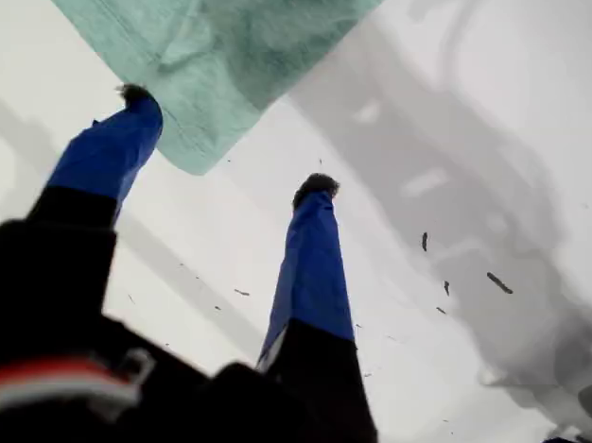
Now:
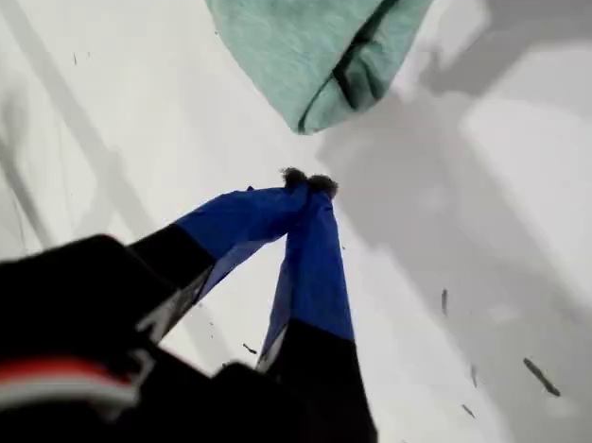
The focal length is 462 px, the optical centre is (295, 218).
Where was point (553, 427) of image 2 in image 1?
[508, 314]
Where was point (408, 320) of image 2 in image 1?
[389, 256]
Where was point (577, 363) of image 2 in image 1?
[527, 271]
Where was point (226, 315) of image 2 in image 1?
[210, 268]
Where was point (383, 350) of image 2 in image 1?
[368, 280]
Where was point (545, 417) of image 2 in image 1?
[502, 308]
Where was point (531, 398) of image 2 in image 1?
[492, 297]
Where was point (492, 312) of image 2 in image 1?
[461, 243]
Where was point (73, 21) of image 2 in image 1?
out of view
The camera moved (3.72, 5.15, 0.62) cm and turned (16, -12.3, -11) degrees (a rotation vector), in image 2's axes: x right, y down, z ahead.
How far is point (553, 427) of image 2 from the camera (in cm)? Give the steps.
In image 1: (508, 314)
Lens distortion: small
With the camera's turn undone = (508, 314) rotated by (-16, 12.3, 11) degrees = (639, 551)
Disparity in y = 551 - 427 = 124 px
Pixels from centre = 551 - 218 = 333 px
Depth = (focal length * move down - pixels from centre * move ahead) / disparity = (462 * 5.15 - 333 * 0.62) / 124 = (2379.3 - 206.46) / 124 = 2172.84 / 124 = 17.5 cm
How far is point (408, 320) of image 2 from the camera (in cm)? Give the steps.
In image 1: (389, 256)
Lens distortion: small
With the camera's turn undone = (389, 256) rotated by (-16, 12.3, 11) degrees = (486, 431)
Disparity in y = 431 - 320 = 111 px
Pixels from centre = 431 - 218 = 213 px
Depth = (focal length * move down - pixels from centre * move ahead) / disparity = (462 * 5.15 - 213 * 0.62) / 111 = (2379.3 - 132.06) / 111 = 2247.24 / 111 = 20.2 cm
